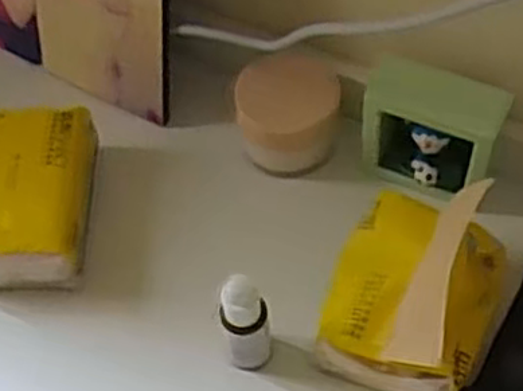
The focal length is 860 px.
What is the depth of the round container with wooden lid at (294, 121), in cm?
68.5
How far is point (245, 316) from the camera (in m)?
0.563
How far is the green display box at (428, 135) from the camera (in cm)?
64.3
